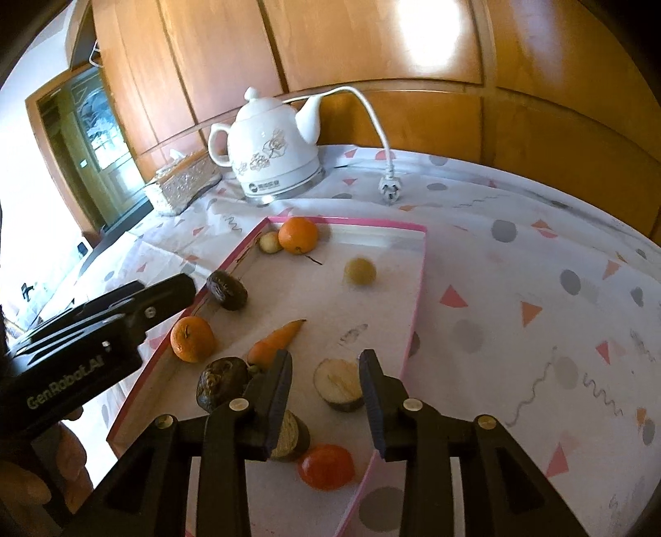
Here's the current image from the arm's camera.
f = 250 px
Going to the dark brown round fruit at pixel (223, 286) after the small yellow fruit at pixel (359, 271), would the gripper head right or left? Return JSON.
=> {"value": "left"}
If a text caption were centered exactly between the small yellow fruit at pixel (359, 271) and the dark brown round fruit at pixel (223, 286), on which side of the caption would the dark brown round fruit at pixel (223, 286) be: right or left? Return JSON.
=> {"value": "left"}
